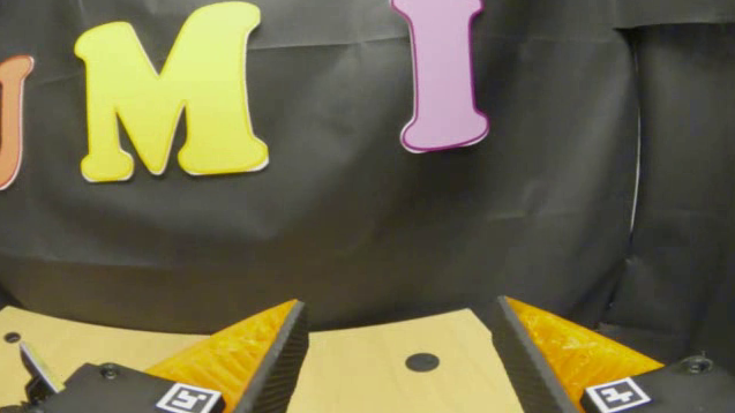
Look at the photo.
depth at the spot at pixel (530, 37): 63 centimetres
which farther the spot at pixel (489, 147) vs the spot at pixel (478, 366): the spot at pixel (489, 147)
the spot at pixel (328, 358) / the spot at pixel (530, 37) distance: 80 centimetres
